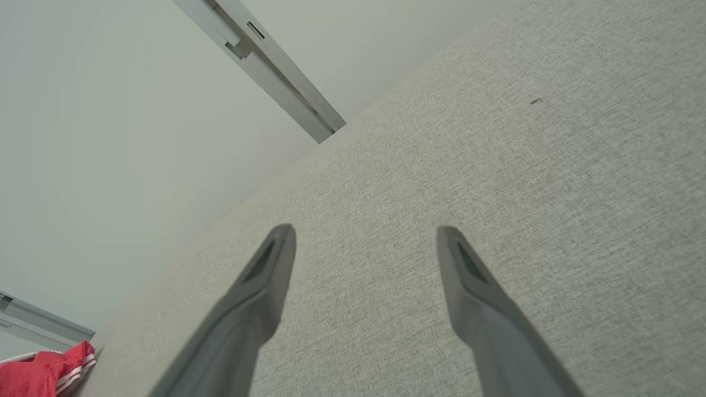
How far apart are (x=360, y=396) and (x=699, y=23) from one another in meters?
0.279

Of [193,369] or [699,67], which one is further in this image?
[699,67]

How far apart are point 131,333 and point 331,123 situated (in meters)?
0.505

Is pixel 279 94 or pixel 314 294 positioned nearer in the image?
pixel 314 294

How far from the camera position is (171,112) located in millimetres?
703

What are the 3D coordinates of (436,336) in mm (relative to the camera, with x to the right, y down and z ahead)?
(43, 70, 180)

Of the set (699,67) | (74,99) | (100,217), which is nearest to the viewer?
(699,67)

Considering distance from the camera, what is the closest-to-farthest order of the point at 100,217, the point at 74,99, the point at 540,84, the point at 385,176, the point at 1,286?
the point at 540,84, the point at 385,176, the point at 74,99, the point at 100,217, the point at 1,286

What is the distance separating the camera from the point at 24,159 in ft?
2.401

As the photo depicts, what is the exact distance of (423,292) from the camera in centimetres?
19.9

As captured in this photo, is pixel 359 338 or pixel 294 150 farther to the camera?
pixel 294 150

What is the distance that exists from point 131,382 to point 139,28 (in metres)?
0.563

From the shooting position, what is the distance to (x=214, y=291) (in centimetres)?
35.7

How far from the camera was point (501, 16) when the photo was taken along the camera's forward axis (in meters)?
0.350

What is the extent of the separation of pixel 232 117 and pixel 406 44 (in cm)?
36.5

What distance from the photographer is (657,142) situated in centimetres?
16.8

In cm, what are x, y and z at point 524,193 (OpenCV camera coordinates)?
(9.5, -0.3, 19.6)

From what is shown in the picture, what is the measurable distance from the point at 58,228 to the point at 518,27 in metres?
1.037

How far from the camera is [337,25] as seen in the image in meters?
0.630

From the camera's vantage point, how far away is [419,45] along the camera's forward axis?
25.88 inches

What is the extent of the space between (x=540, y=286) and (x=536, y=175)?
0.067 meters

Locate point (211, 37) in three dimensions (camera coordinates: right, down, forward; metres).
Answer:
(-0.249, -0.283, 0.629)

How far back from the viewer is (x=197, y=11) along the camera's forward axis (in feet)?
1.976
